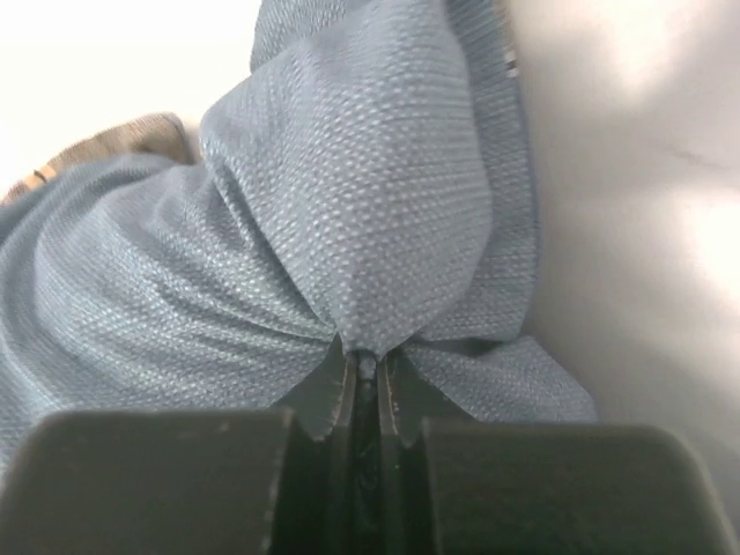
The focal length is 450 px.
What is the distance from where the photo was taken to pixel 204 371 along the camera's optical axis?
14.2 centimetres

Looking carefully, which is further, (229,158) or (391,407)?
(229,158)

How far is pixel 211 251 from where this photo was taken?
14.2cm

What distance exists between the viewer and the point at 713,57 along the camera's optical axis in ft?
0.403

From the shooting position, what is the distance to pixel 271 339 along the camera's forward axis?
13.8cm

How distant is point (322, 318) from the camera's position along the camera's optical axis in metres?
0.120

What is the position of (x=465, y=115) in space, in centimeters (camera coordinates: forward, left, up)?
(12.8, -2.7, 4.8)

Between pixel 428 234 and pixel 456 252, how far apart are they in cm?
1.2

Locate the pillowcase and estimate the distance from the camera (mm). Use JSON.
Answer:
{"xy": [347, 197], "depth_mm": 112}

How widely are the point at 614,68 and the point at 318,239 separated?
0.348 feet

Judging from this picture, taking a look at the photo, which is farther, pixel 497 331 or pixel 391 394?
pixel 497 331

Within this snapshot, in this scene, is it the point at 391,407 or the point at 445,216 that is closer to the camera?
the point at 391,407

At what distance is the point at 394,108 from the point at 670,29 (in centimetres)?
8.3

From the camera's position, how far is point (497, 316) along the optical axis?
0.485 feet

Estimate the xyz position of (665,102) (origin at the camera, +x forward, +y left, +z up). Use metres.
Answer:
(0.134, -0.088, 0.054)

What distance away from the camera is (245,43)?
0.761 feet

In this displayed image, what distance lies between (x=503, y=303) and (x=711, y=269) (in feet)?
0.232

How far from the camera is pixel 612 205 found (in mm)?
158
